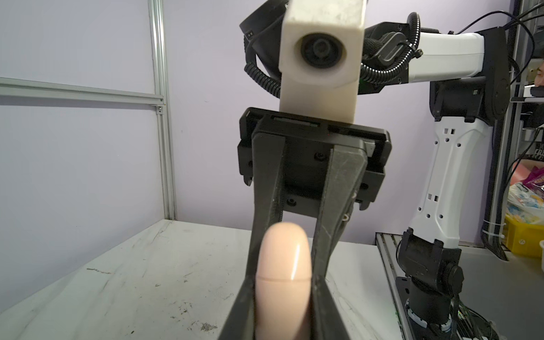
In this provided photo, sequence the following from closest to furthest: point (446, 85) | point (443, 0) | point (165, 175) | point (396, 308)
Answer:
1. point (446, 85)
2. point (396, 308)
3. point (443, 0)
4. point (165, 175)

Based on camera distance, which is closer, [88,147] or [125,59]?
[88,147]

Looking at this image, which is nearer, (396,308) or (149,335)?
(149,335)

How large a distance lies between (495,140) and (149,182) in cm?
103.2

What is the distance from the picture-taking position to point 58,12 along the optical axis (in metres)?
0.531

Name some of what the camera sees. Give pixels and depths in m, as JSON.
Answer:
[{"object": "case", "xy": [285, 240], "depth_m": 0.092}]

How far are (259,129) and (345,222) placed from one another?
0.079m

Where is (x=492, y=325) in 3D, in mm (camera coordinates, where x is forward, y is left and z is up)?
(406, -385, -253)

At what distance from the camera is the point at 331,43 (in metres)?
0.097

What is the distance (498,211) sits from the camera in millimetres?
604

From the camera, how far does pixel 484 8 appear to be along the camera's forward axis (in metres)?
0.548

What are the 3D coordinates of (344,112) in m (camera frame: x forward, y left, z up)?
(0.151, -0.048, 0.035)

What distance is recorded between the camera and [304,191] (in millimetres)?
177

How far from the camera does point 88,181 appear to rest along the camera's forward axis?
0.637 m

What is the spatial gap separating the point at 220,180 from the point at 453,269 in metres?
0.682

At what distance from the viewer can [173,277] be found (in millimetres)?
563

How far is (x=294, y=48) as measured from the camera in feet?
0.340

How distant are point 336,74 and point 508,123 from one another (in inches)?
28.61
